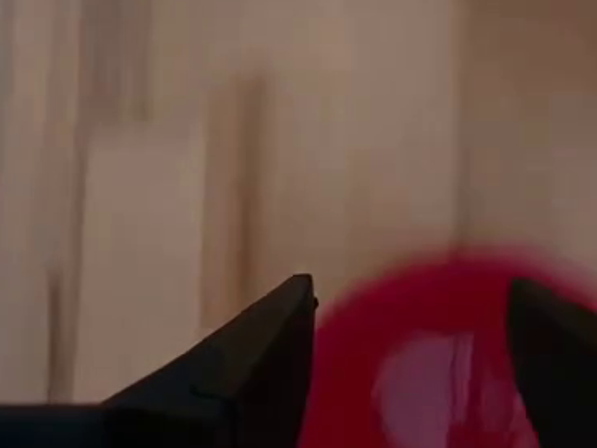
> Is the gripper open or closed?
The gripper is open.
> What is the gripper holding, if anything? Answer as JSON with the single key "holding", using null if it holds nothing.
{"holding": null}
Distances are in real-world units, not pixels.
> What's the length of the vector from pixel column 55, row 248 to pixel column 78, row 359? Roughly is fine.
4 cm.
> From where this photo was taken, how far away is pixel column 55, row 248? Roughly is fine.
21 cm.
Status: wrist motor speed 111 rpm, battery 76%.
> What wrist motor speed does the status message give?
111 rpm
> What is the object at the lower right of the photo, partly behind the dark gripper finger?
It is a round, shiny red object that looks like a bowl or plate.
